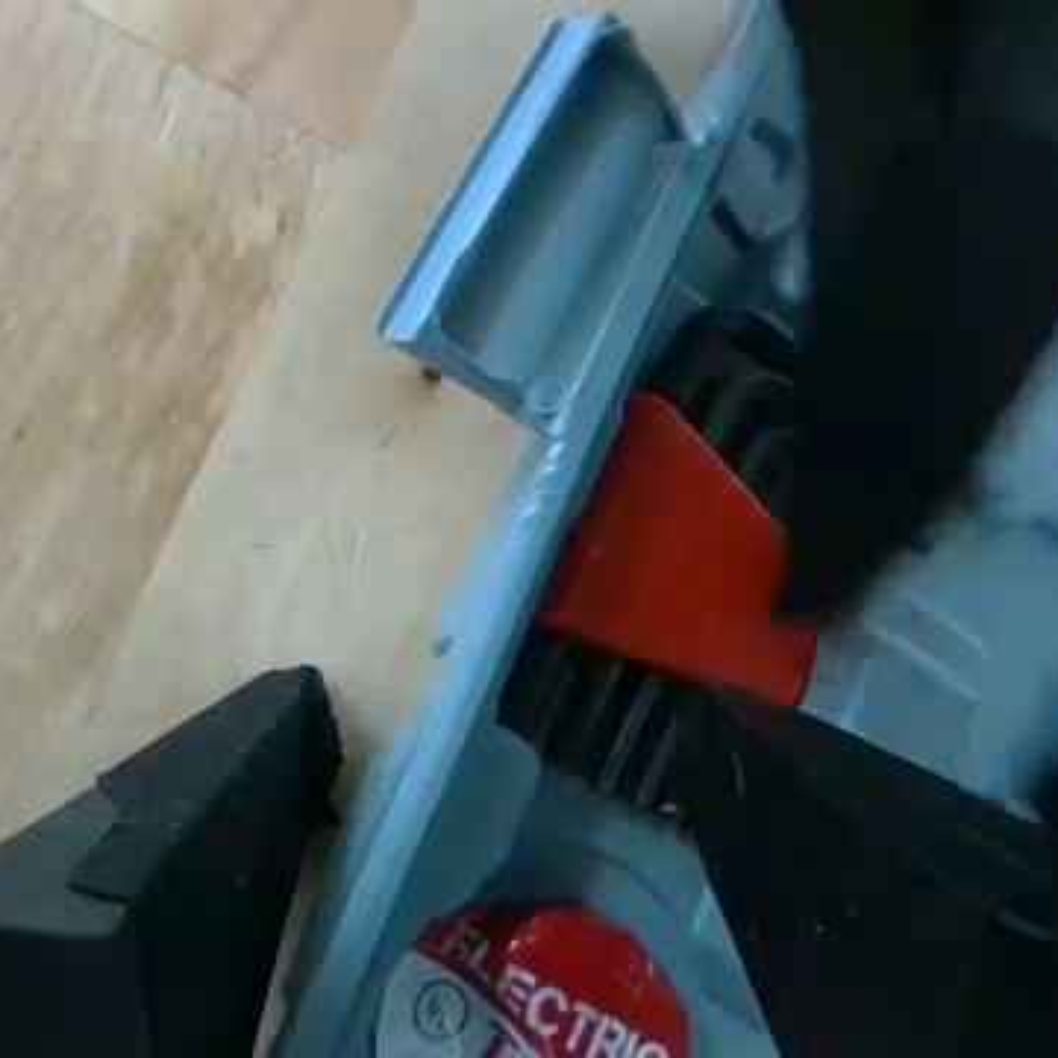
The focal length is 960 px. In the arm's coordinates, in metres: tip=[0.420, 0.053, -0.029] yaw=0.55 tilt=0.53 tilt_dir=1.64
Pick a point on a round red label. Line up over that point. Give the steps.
Round red label: pixel (527, 985)
Going straight down, the gripper lands at: (489, 704)
Error right in the picture ~ -0.001 m
Error up in the picture ~ -0.028 m
Picture right, in the arm's axes = (cos(yaw), sin(yaw)) = (cos(0.55), sin(0.55)) = (0.853, 0.523)
Picture up, in the arm's axes = (-sin(yaw), cos(yaw)) = (-0.523, 0.853)
Move = error right * picture right + error up * picture up = -0.001 * (0.853, 0.523) + (-0.028) * (-0.523, 0.853) = (0.014, -0.024) m
New position = tip + move = (0.420, 0.053) + (0.014, -0.024) = (0.434, 0.029) m
Length of the move = sqrt(0.014**2 + (-0.024)**2) = 0.028 m
Already lined up (within 0.02 m)? 0.028 >= 0.02, so no
